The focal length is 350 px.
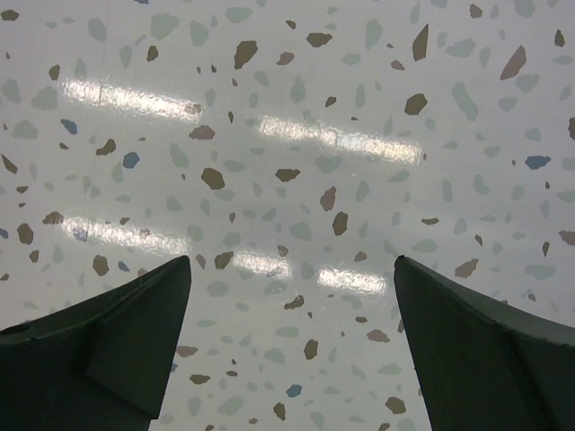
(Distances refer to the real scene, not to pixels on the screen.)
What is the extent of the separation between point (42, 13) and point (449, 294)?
0.350 m

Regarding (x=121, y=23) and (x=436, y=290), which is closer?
(x=436, y=290)

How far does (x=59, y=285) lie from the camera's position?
31.7 cm

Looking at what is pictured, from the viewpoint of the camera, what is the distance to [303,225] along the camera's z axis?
0.986ft

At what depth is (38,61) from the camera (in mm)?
281

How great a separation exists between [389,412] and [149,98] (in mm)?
352

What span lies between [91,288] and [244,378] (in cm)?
16.3

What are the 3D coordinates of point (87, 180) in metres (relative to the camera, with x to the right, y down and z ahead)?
(-0.176, -0.035, 0.298)

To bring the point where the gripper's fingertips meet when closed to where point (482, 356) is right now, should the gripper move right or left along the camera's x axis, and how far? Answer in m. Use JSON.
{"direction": "right", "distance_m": 0.044}

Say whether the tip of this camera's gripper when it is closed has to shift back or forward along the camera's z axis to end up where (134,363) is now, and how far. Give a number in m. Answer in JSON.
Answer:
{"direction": "back", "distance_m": 0.052}

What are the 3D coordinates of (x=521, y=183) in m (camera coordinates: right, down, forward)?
(0.187, -0.031, 0.288)

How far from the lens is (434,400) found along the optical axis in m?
0.107

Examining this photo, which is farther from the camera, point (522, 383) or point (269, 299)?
point (269, 299)

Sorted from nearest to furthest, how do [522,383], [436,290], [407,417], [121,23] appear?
[522,383], [436,290], [121,23], [407,417]

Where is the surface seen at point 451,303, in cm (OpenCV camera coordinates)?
(4.2, 2.2, 9.5)

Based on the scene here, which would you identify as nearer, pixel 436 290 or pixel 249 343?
pixel 436 290

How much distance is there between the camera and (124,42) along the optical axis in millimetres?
277

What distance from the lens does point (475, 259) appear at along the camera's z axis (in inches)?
11.86

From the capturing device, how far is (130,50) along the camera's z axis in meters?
0.278

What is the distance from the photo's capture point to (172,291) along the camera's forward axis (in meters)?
0.127

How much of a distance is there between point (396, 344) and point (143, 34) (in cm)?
33.7

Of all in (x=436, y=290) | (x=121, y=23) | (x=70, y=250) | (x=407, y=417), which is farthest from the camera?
(x=407, y=417)

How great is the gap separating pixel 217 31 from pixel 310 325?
0.841 ft

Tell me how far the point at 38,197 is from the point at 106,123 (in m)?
0.091

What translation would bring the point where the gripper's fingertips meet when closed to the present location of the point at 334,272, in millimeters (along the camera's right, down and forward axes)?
(36, 27, 158)

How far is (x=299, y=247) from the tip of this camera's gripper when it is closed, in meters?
0.155

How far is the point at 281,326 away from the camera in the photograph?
318 millimetres
